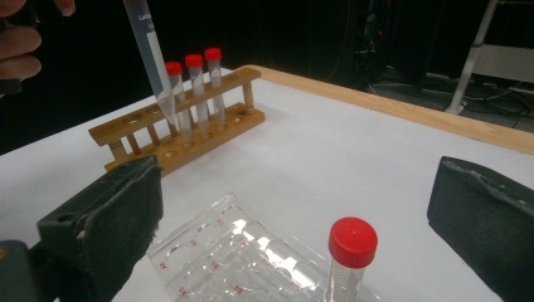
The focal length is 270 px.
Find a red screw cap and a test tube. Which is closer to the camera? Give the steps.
Red screw cap: at (353, 242), depth ≈ 12.0 cm
Test tube: at (212, 53), depth ≈ 35.6 cm
Depths: 12.0 < 35.6
Answer: red screw cap
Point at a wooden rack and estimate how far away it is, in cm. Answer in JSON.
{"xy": [176, 154], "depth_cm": 38.0}
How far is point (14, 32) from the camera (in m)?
0.20
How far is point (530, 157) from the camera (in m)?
0.34
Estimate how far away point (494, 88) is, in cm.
173.4
